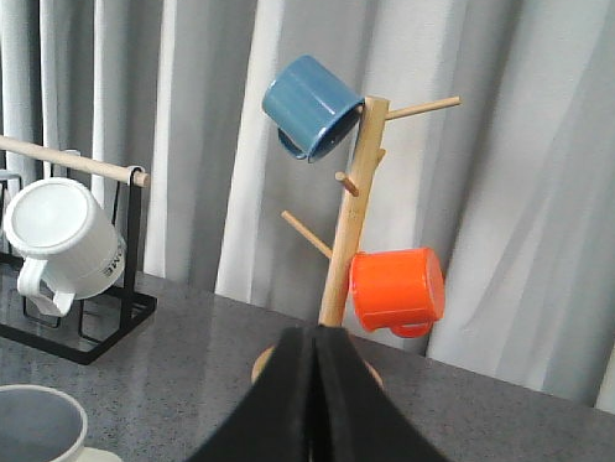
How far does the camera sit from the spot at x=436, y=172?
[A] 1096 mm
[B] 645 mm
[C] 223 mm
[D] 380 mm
[B]
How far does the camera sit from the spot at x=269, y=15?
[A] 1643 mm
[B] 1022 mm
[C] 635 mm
[C]
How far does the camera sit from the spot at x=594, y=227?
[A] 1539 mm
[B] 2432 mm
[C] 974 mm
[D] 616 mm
[D]
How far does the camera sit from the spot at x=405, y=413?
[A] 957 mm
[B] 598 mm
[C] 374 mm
[B]
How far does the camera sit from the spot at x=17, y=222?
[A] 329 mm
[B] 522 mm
[B]
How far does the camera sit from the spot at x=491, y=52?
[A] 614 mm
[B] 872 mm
[A]
